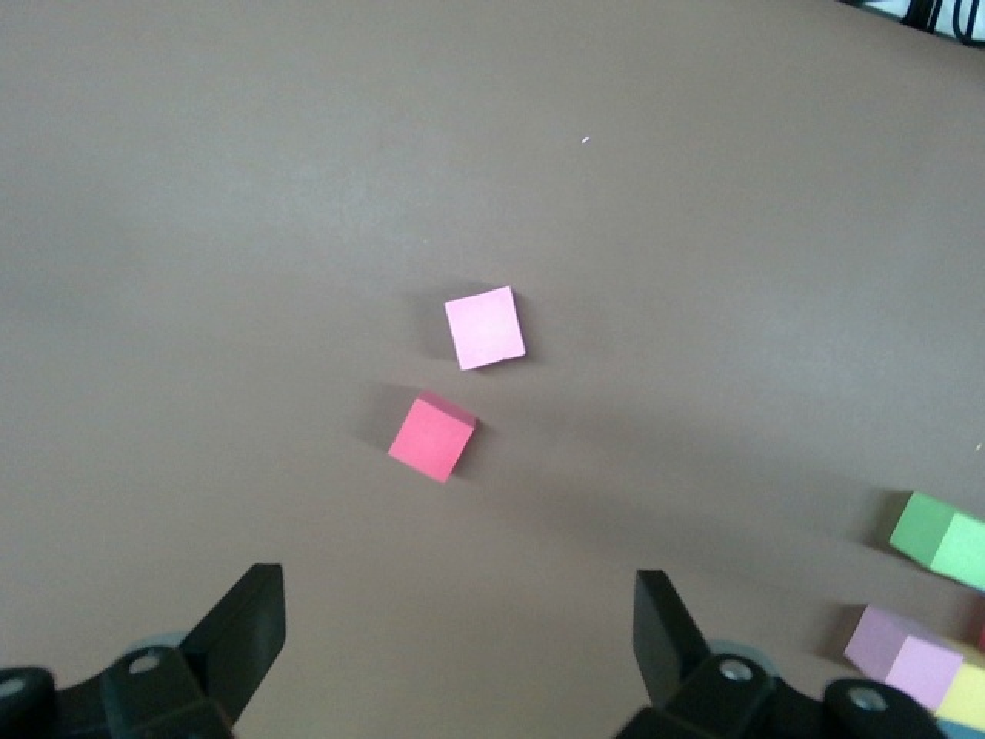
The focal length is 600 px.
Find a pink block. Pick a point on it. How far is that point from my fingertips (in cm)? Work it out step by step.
Where the fingertips would meet: pixel (459, 601), depth ~ 16.4 cm
Pink block: pixel (433, 438), depth ~ 54.4 cm
Ahead = object depth - fingertip depth = 54.4 - 16.4 = 38.0 cm
Right of the fingertips ~ -4.8 cm
Down from the fingertips ~ -0.6 cm
Distance = sqrt(ahead**2 + right**2 + down**2) = sqrt(38.0**2 + (-4.8)**2 + (-0.6)**2) = 38.3 cm
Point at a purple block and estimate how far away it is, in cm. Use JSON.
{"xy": [898, 653], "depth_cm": 56.6}
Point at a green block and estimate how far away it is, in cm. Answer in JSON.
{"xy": [934, 535], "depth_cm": 55.9}
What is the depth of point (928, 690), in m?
0.569
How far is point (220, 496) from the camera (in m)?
0.613
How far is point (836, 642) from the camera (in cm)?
63.1
